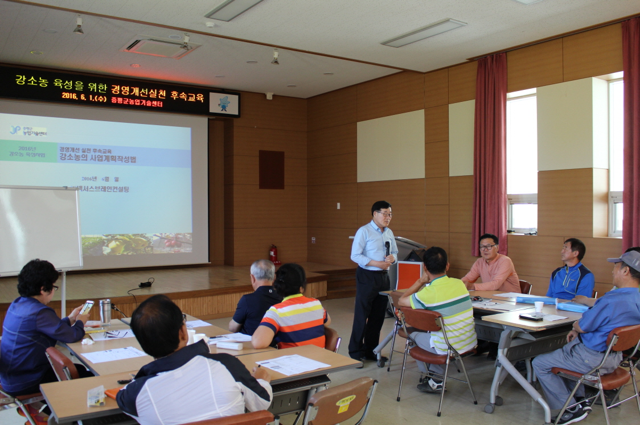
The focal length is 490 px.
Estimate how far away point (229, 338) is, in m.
2.969
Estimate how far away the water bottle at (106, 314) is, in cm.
350.6
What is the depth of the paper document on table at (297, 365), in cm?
240.0
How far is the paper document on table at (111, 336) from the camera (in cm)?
320.0
